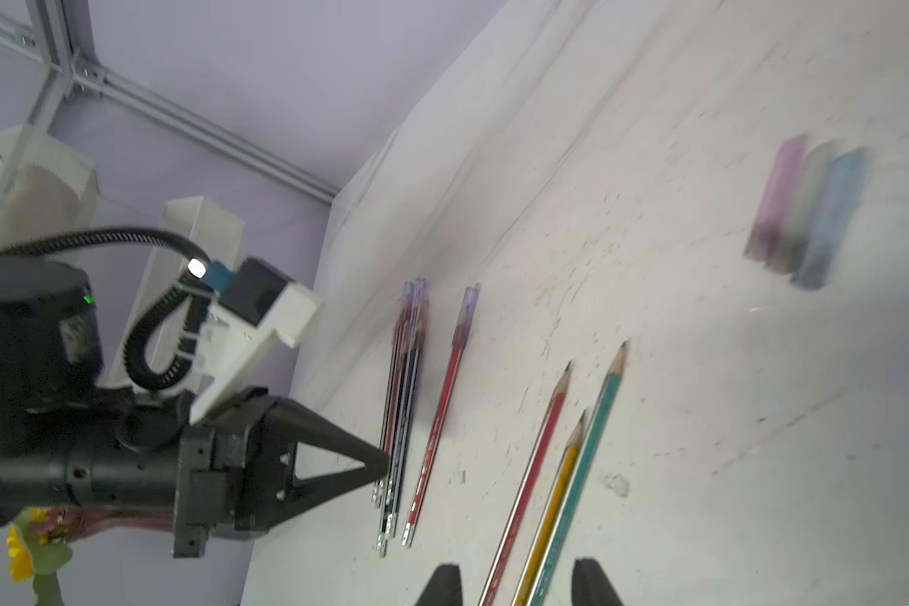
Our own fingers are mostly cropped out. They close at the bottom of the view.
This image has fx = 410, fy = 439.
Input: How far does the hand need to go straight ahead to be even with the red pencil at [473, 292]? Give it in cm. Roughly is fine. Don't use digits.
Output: Twenty-six centimetres.
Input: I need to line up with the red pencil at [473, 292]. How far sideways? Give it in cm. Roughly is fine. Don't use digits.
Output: Left three centimetres.
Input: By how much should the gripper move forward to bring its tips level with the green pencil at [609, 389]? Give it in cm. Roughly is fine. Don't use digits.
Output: Twelve centimetres.
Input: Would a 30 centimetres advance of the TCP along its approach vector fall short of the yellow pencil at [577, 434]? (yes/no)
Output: No.
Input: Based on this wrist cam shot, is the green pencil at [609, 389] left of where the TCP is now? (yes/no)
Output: No.
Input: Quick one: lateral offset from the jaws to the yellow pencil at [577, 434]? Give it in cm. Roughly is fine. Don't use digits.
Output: Right three centimetres.
